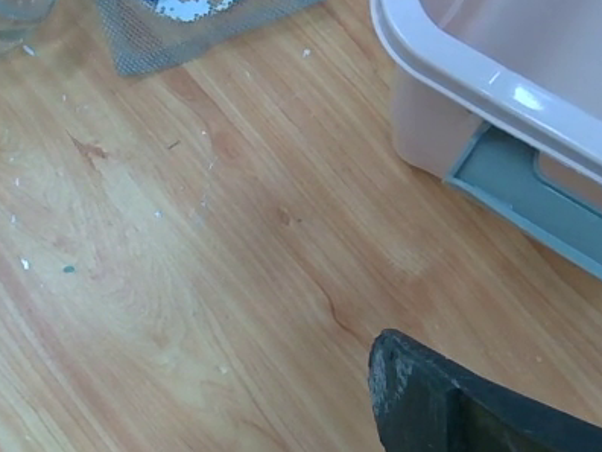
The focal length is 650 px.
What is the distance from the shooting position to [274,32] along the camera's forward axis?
368mm

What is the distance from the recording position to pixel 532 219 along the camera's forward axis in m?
0.23

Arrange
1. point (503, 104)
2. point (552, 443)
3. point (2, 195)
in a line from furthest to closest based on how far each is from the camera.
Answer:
point (2, 195) → point (503, 104) → point (552, 443)

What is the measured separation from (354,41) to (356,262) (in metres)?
0.12

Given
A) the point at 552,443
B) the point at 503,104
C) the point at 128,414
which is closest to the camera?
the point at 552,443

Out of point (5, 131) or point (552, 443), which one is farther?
point (5, 131)

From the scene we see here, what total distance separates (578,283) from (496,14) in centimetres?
14.7

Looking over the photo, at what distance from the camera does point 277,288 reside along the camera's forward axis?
336 mm

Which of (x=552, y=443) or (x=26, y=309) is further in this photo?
(x=26, y=309)

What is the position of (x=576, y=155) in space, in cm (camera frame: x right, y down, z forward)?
(8.1, -2.0, 20.9)

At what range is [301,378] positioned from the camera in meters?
0.33

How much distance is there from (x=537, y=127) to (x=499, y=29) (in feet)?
0.59

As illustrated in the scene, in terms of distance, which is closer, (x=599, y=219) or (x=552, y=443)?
(x=552, y=443)

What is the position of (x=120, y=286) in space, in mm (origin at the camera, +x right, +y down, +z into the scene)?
(-95, 32, 333)

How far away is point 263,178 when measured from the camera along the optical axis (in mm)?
350

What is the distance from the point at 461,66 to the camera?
21.0 cm

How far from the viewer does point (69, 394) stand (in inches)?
12.56

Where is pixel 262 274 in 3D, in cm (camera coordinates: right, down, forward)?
(-2.1, 2.5, 33.8)

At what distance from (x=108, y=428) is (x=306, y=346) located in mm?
109

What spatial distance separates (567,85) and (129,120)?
0.759 feet

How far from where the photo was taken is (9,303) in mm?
328

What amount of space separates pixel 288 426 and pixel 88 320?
0.380 feet

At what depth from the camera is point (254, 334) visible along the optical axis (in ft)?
1.08
